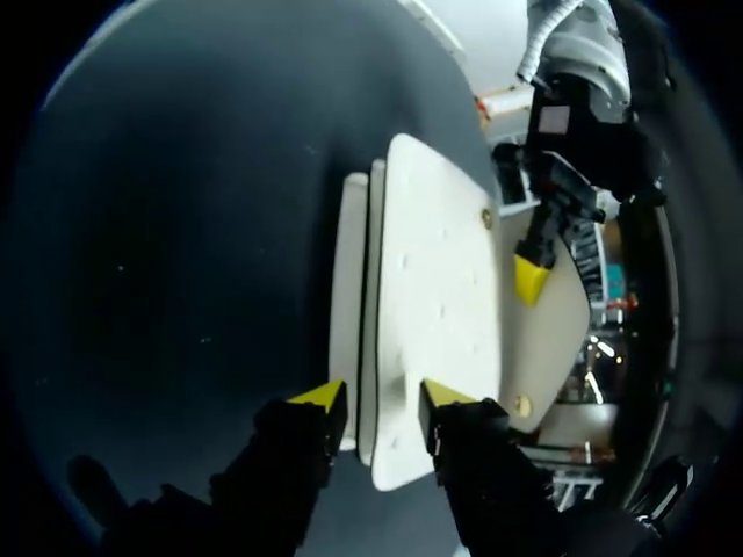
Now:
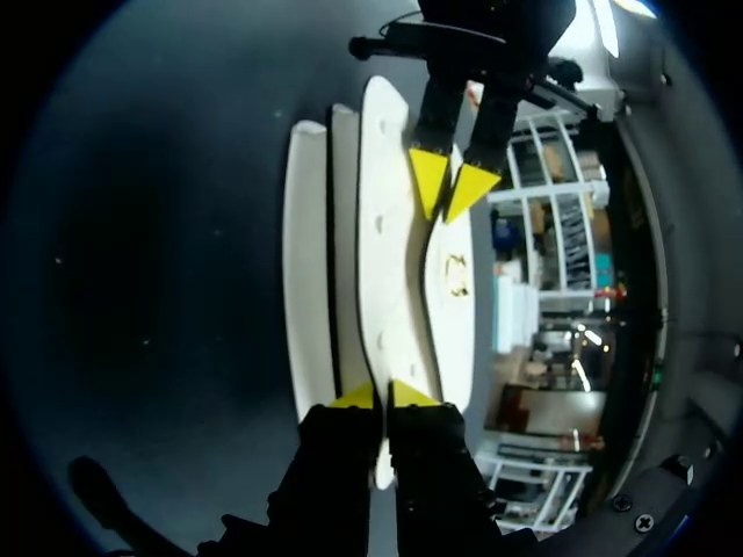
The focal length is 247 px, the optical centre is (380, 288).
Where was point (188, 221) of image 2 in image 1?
[242, 243]
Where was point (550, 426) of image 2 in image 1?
[562, 439]
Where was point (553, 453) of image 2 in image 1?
[563, 465]
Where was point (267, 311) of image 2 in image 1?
[306, 319]
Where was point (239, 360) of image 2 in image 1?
[282, 359]
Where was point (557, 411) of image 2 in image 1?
[569, 423]
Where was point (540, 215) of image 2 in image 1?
hidden
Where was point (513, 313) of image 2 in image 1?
hidden
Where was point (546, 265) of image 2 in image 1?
hidden
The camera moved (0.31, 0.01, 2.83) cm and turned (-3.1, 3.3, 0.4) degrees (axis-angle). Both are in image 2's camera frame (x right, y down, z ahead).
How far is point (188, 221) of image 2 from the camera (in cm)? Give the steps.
In image 1: (242, 243)
Lens distortion: too large to triangulate
Depth ≈ 7.8 cm
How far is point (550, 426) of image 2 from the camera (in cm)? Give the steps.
In image 1: (562, 439)
Lens distortion: too large to triangulate
Depth ≈ 341.5 cm
